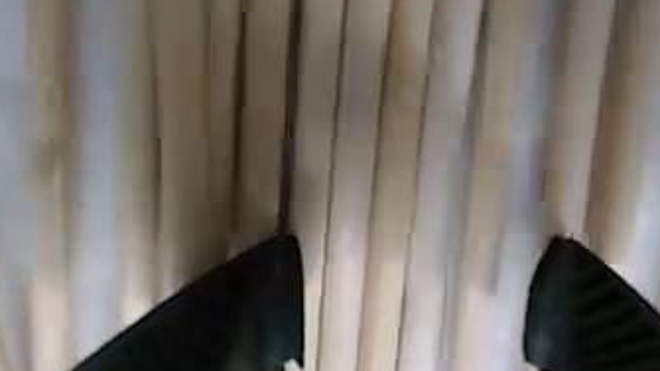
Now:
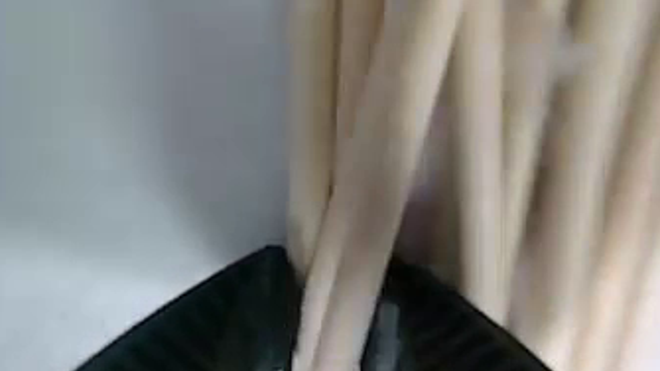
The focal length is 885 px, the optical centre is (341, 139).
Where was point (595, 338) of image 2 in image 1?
out of view
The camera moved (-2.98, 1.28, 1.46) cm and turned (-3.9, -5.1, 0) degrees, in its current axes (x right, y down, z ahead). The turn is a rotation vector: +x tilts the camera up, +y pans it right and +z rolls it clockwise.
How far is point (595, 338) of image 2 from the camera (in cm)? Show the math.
In image 1: out of view, so can't triangulate
Depth by eye ~ 14.0 cm
